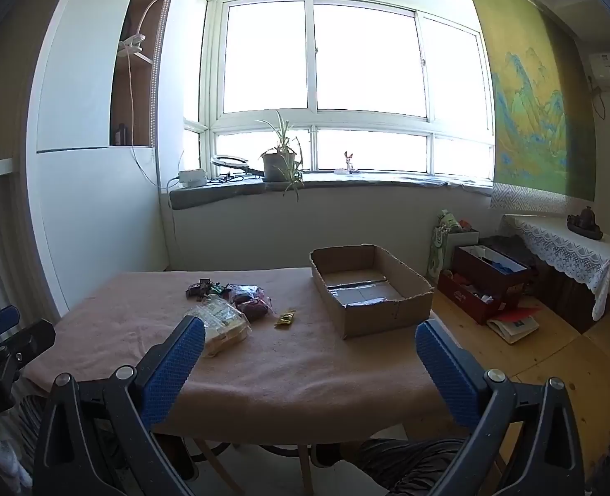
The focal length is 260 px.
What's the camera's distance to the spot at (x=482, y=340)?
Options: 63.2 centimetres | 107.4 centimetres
63.2 centimetres
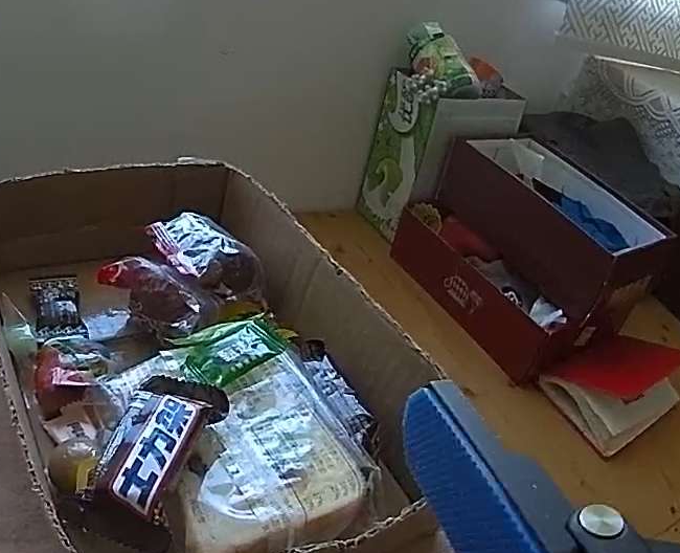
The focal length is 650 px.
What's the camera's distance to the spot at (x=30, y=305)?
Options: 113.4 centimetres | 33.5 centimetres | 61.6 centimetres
33.5 centimetres
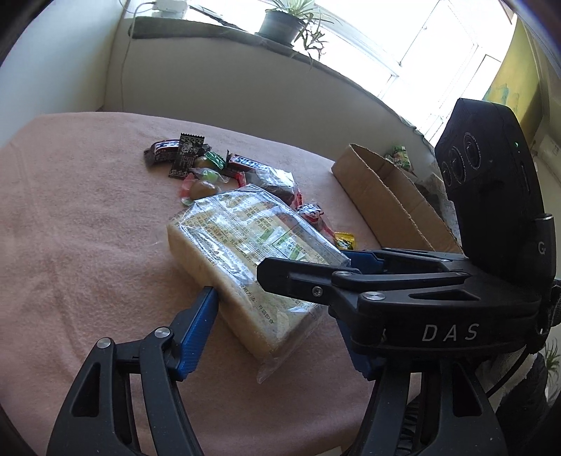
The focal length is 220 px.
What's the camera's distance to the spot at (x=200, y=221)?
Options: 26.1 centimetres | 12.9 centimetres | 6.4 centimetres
12.9 centimetres
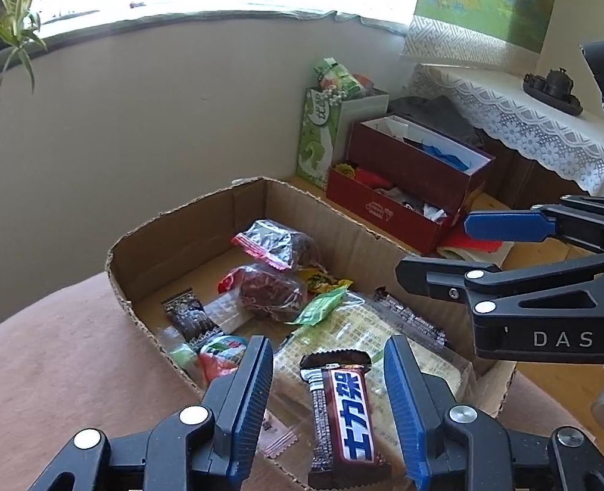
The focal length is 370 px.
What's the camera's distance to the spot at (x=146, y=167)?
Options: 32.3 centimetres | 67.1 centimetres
67.1 centimetres
